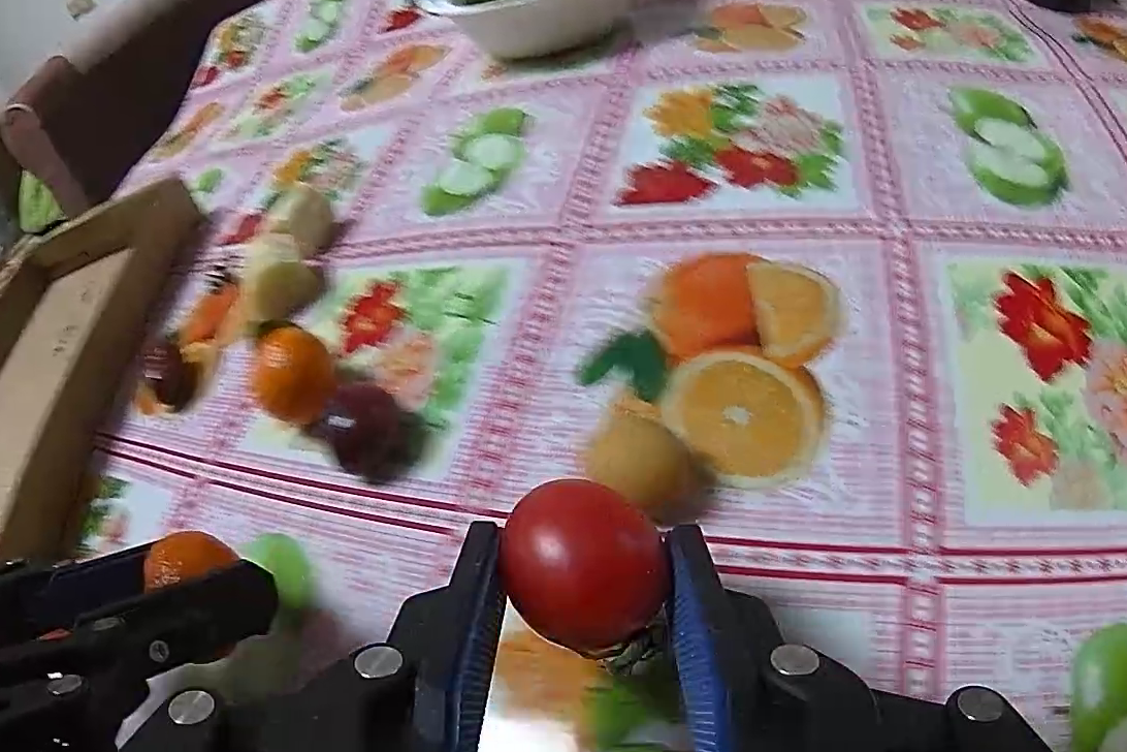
Distance, the tomato at pixel (585, 561) to the tablecloth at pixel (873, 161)? Tell me briefly.
Straight-line distance, the tomato to the tablecloth: 20.8 centimetres.
I'm wondering whether the tomato is less wide than 8 centimetres.
yep
Determine whether the tomato or the tablecloth is closer to the camera. Use a full sentence.
Measured from the camera, the closer of the tomato and the tablecloth is the tomato.
